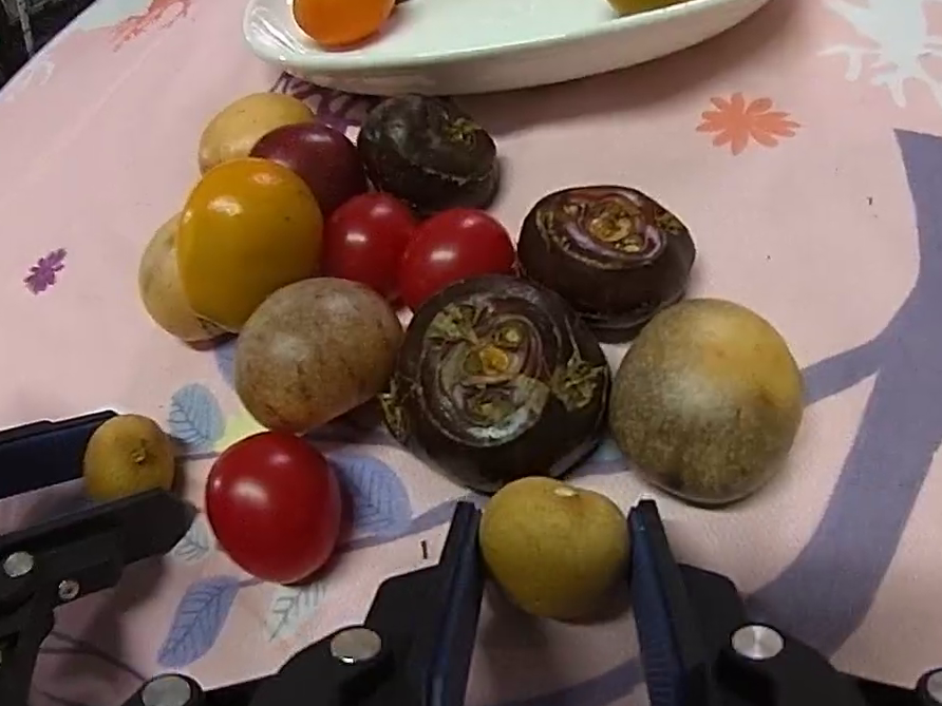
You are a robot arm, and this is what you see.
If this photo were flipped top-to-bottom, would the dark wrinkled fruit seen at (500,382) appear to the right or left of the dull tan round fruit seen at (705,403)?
left

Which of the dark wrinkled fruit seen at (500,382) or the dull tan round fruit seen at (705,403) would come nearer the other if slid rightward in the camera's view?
the dark wrinkled fruit

